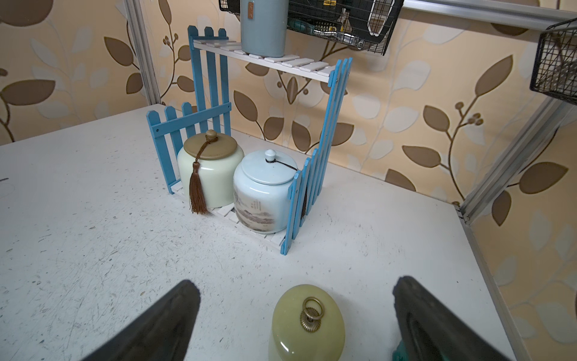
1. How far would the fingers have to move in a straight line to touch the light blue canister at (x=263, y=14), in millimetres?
About 359 mm
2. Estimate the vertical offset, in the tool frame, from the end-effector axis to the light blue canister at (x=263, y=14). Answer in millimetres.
Up: 157 mm
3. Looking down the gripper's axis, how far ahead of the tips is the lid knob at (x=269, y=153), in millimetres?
About 252 mm
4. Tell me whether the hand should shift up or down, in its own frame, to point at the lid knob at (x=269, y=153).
Down
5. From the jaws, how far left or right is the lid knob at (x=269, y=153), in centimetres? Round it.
Left: 4 cm
